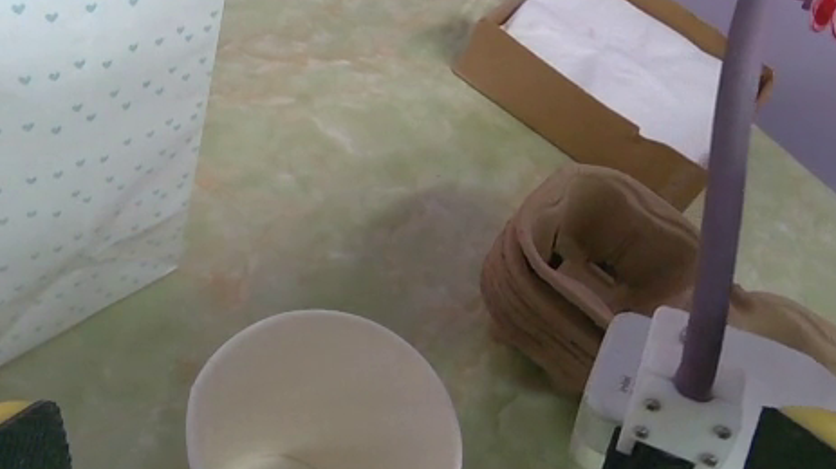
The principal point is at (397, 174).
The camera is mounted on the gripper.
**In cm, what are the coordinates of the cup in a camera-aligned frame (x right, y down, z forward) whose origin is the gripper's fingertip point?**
-3.3, 9.5, 21.9

